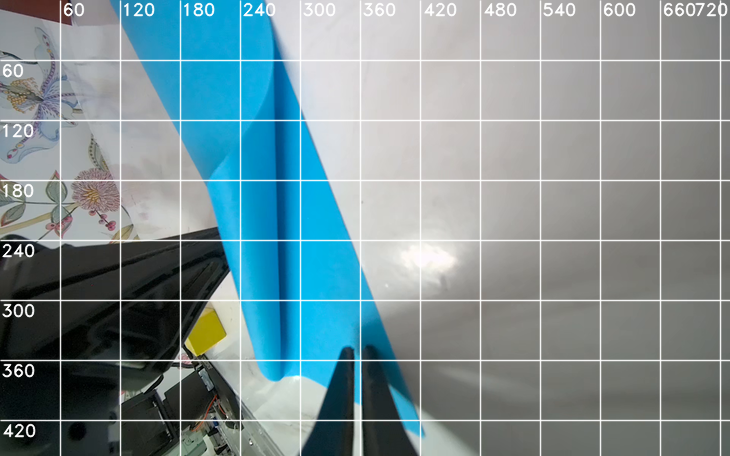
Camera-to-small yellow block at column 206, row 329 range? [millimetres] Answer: The z-distance from the camera to the small yellow block at column 206, row 329 is 251 mm.
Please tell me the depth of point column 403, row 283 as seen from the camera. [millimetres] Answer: In camera coordinates, point column 403, row 283 has a depth of 72 mm.
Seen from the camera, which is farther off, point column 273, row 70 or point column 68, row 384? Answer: Of point column 273, row 70 and point column 68, row 384, the camera is farther from point column 68, row 384.
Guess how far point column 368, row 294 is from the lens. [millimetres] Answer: Point column 368, row 294 is at a depth of 83 mm.
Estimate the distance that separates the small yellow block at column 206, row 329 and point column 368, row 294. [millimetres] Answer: The small yellow block at column 206, row 329 and point column 368, row 294 sit about 240 mm from each other.
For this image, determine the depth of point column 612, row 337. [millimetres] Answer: Point column 612, row 337 appears at a camera distance of 44 mm.
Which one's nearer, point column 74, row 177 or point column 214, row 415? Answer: Of point column 74, row 177 and point column 214, row 415, the shallower in depth is point column 214, row 415.
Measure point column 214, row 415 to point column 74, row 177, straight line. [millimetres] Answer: In the real scene, point column 214, row 415 and point column 74, row 177 are separated by 533 mm, point to point.
